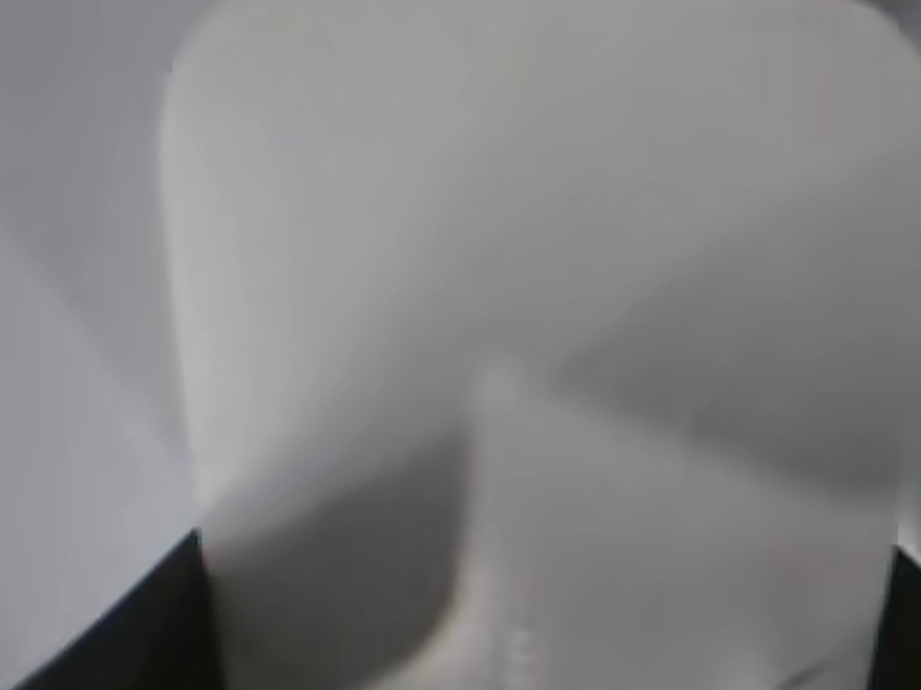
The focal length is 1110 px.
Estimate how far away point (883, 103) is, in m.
0.082
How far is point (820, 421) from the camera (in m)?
0.092
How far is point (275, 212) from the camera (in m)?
0.089
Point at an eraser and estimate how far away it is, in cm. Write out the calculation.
Pixel: (561, 309)
Endpoints: (191, 450), (901, 450)
Apparent size = 901 - 191 = 710 px
Actual size ≈ 6.1 cm
Distance = focal length × actual size / apparent size = 1110 × 6.1 / 710 = 9.5 cm
